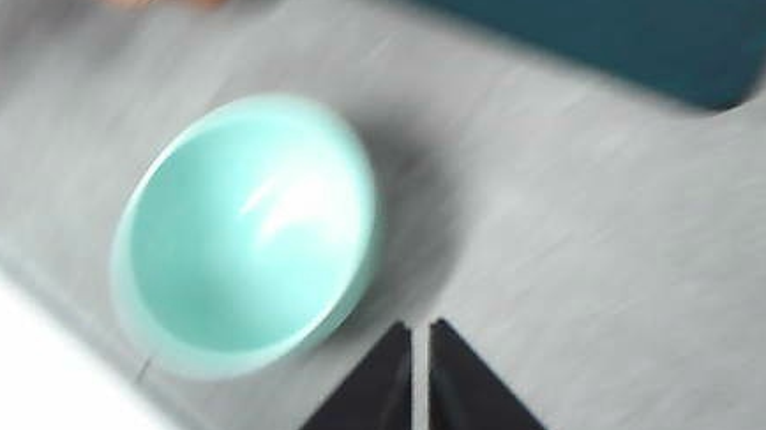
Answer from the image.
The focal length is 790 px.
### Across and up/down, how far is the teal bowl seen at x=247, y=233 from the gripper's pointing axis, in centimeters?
left: 8.5 cm, then down: 10.9 cm

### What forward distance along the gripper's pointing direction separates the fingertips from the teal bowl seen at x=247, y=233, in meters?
approximately 0.254 m

